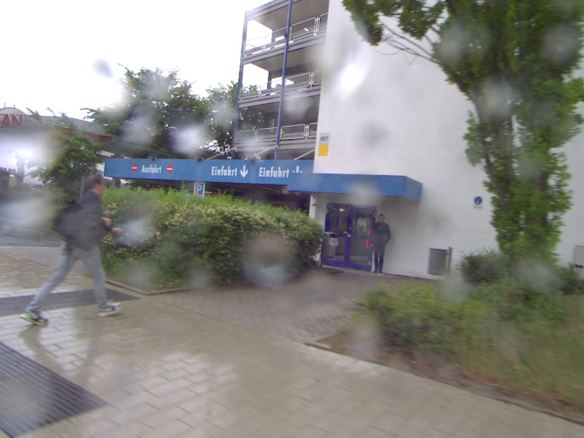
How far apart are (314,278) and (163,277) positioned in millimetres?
3720

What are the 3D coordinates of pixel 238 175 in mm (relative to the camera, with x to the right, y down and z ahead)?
(-2353, -1868, 18876)

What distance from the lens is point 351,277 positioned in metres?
11.2

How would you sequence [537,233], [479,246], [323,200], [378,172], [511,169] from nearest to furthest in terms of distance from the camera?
[537,233] < [511,169] < [479,246] < [378,172] < [323,200]

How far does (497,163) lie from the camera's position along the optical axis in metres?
6.31

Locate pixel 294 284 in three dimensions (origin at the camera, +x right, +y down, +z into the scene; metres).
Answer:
(0.07, 1.36, 8.97)

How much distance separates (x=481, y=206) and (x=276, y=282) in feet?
22.1

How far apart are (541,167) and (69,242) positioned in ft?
19.2

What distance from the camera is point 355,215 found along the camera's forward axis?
55.2ft

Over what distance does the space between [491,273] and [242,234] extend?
694 centimetres

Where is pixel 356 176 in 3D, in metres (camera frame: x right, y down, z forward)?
(1.96, -1.22, 12.48)

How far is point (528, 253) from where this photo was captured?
5.82 metres

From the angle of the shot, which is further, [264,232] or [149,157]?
[149,157]

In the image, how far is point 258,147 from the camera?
2815 centimetres

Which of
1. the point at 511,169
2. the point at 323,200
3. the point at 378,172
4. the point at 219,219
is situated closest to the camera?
the point at 511,169

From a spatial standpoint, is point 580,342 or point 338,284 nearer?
point 580,342

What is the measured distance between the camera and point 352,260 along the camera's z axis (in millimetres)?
16648

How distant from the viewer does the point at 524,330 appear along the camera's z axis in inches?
194

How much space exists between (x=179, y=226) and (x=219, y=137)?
29.1m

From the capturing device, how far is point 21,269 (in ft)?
25.4

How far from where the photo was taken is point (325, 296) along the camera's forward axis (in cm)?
801

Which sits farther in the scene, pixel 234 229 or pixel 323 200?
pixel 323 200

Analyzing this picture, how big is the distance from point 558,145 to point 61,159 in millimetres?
24328
